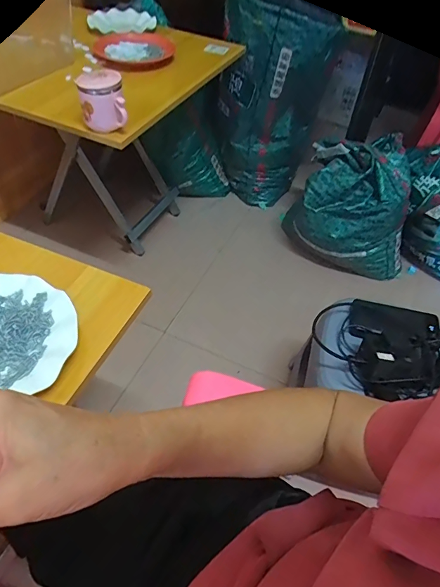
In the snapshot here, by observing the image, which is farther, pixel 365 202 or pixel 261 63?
pixel 261 63

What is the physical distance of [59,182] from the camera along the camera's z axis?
3.739 ft

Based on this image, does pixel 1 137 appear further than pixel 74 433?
Yes

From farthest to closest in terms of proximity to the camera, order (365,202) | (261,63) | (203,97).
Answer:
(203,97), (261,63), (365,202)

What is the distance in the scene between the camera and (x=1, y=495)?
0.191 metres

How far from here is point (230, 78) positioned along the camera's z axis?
4.008 ft

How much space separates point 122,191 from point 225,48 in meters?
0.501

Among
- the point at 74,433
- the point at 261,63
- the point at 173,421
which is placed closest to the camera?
the point at 74,433

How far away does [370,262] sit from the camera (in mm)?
1109

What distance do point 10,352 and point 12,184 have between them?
970mm

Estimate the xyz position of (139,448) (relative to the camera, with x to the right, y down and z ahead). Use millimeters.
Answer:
(-44, 85, 227)

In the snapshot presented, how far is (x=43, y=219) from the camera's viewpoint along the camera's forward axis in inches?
49.05

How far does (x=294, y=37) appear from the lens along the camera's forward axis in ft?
3.599

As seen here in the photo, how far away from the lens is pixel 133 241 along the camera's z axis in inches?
47.03

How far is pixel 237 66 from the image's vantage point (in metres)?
1.194

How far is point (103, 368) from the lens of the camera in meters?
1.094

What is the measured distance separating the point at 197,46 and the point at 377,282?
80.2 cm

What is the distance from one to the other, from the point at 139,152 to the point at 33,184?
1.103 feet

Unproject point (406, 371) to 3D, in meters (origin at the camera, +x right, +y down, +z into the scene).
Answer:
(0.276, 0.116, 0.608)

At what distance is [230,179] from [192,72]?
37.3 cm

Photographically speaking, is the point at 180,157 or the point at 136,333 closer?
the point at 136,333

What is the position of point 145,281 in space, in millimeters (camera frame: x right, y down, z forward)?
(-226, -35, 1251)

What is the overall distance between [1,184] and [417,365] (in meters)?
1.208
